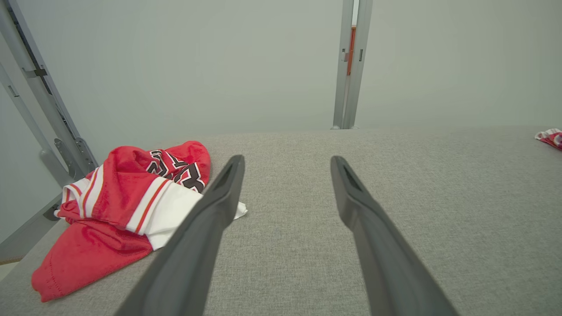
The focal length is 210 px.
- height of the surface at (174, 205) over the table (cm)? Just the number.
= 1.6
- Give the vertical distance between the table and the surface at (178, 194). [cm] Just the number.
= 1.7
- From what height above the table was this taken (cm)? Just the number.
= 20.9
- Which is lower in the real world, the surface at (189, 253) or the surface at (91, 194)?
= surface at (91, 194)
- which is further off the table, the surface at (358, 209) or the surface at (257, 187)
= surface at (358, 209)
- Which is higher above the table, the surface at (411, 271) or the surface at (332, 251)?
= surface at (411, 271)
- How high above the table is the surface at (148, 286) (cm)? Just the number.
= 15.6
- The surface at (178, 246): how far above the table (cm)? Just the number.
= 15.5
